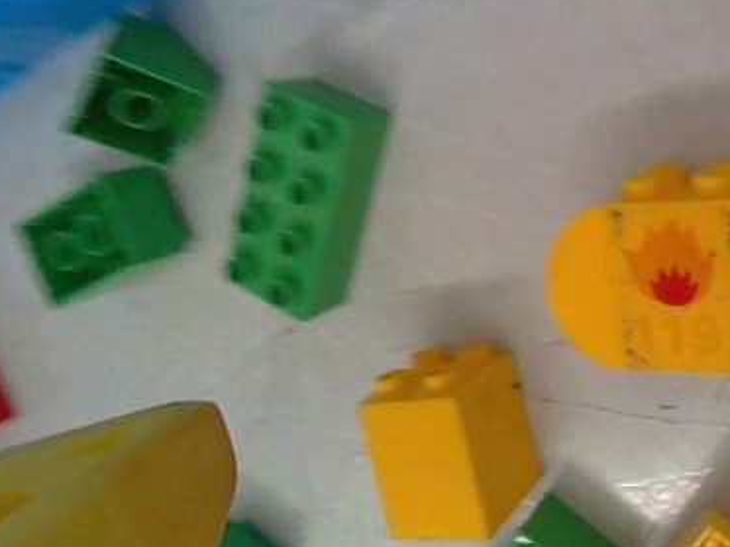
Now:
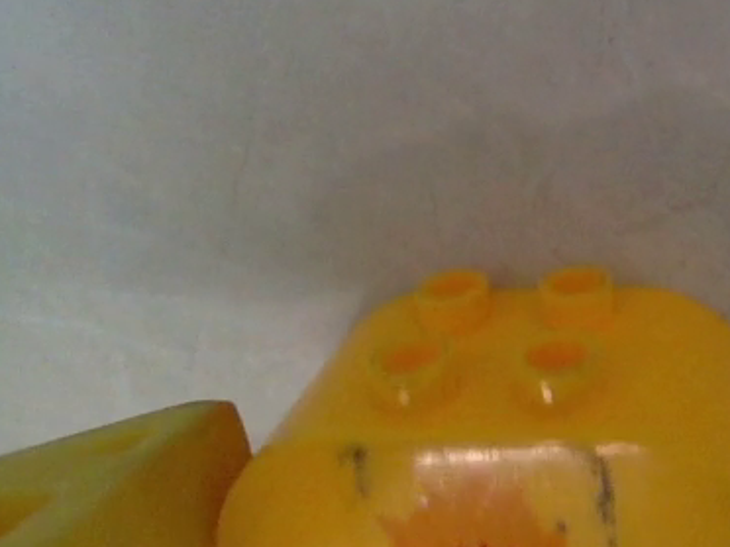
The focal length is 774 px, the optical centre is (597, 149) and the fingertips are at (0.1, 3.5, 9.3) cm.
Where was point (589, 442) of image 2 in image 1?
[727, 204]
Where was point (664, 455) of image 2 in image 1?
out of view
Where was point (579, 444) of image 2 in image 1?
[722, 206]
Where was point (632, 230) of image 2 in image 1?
out of view
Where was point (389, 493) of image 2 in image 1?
[629, 234]
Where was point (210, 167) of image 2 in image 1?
[542, 112]
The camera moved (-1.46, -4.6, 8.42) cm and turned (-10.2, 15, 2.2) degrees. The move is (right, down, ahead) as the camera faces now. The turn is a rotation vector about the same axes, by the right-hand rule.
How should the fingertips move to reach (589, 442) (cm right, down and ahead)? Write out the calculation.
Match in image 1: (727, 204)
Lens distortion: small
Without the rotation = (727, 204) rotated by (10.2, -15, -2.2) degrees = (522, 64)
Shift in y = 64 - 442 = -378 px
Pixels from centre = 64 - 149 = -85 px
Depth = (focal length * move down - pixels from centre * move ahead) / shift = (774 * (-4.6) - (-85) * 8.42) / (-378) = (-3560.4 - (-715.7)) / (-378) = -2844.7 / (-378) = 7.5 cm
Right of the camera = (x - centre x) * depth / focal length = (589 - 597) * 7.5 / 774 = -0.1 cm
Down from the camera = (y - centre y) * depth / focal length = (442 - 149) * 7.5 / 774 = 2.8 cm
Offset = (right, down, depth) - fingertips = (-0.1, 2.8, 7.5) - (0.1, 3.5, 9.3) = (-0.2, -0.7, -1.8) cm
Would the fingertips close on that exact spot? maybe
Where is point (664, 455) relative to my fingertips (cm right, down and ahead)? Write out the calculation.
Match in image 1: out of view, so can't triangulate
Estimated depth: about 7.3 cm
Right of the camera = (x - centre x) * depth / focal length = (664 - 597) * 7.3 / 774 = 0.6 cm
Down from the camera = (y - centre y) * depth / focal length = (455 - 149) * 7.3 / 774 = 2.9 cm
Offset = (right, down, depth) - fingertips = (0.6, 2.9, 7.3) - (0.1, 3.5, 9.3) = (0.5, -0.6, -2.0) cm
Would the fingertips close on that exact spot? maybe
